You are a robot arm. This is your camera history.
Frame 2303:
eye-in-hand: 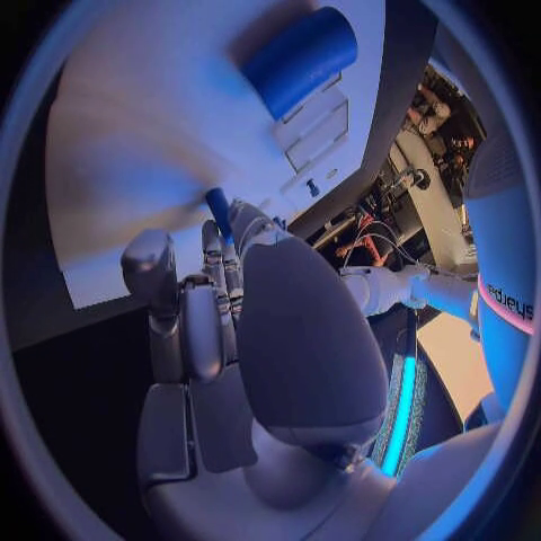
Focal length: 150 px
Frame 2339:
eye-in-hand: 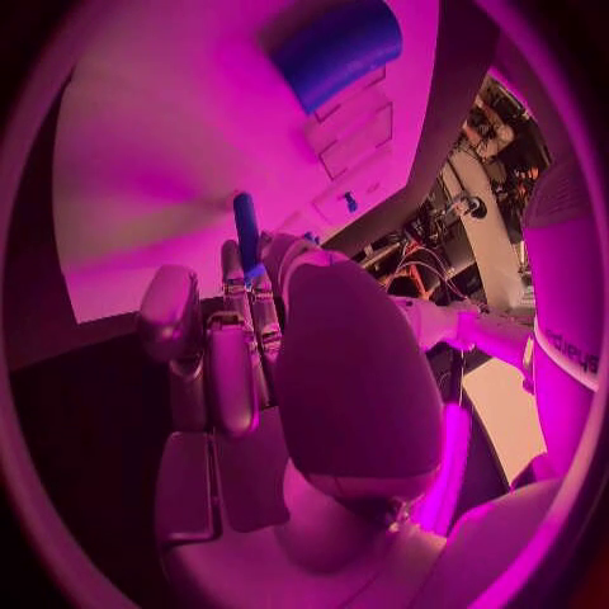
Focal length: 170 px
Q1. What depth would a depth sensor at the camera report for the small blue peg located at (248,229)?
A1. 11 cm

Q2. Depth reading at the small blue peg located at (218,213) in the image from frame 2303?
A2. 12 cm

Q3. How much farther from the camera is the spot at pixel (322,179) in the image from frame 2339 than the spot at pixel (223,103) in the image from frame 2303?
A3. 9 cm

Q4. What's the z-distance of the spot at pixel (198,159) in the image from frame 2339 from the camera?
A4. 8 cm

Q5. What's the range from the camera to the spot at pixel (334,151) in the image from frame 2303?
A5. 17 cm

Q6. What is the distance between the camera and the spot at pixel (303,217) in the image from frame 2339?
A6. 22 cm

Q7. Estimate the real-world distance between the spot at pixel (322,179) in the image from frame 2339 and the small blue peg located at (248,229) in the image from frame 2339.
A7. 10 cm

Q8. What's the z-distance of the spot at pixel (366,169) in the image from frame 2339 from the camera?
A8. 17 cm

